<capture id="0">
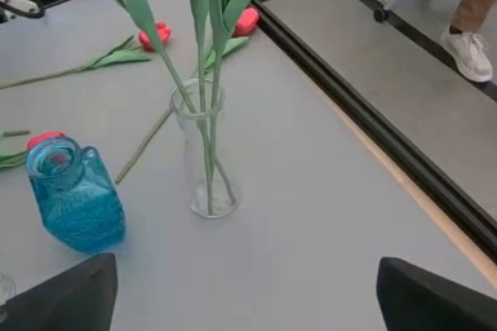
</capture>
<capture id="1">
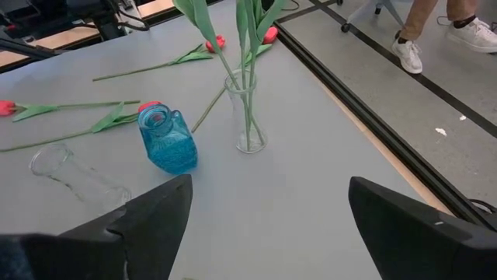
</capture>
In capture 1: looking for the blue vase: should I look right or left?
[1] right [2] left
[2] left
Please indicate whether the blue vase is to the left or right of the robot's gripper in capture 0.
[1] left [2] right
[1] left
